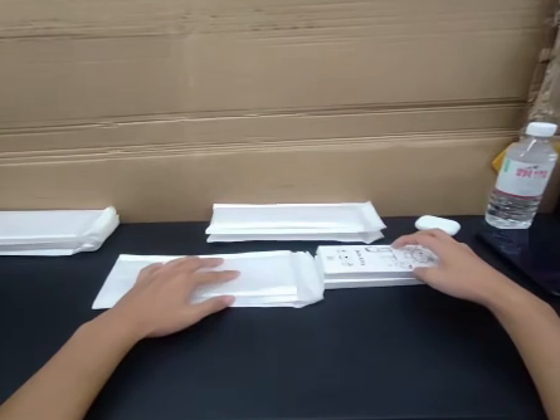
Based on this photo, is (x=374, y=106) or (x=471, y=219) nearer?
(x=374, y=106)

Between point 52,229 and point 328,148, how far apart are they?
0.45 m

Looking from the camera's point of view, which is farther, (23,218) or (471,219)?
(471,219)

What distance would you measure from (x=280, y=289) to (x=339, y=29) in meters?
0.45

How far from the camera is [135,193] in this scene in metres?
0.63

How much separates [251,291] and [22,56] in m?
0.51

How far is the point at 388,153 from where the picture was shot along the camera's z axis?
61.6cm

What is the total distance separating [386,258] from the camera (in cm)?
49.7

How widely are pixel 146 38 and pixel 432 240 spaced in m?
0.50

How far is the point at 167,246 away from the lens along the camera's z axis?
1.836 feet

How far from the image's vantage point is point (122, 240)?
582mm

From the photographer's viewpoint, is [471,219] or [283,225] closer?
[283,225]

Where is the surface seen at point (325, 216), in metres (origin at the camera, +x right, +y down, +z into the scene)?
(0.067, 0.011, 0.592)

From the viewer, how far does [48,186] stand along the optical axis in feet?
2.02

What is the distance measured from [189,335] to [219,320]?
0.04 m

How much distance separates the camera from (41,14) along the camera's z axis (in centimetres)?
44.4

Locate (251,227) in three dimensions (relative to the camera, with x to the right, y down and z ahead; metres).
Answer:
(-0.043, 0.032, 0.579)

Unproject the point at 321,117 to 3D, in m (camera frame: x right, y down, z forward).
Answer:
(0.064, -0.187, 0.576)

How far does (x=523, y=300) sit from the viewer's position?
373 millimetres

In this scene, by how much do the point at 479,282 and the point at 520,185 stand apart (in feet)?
0.86

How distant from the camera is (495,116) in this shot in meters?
0.59
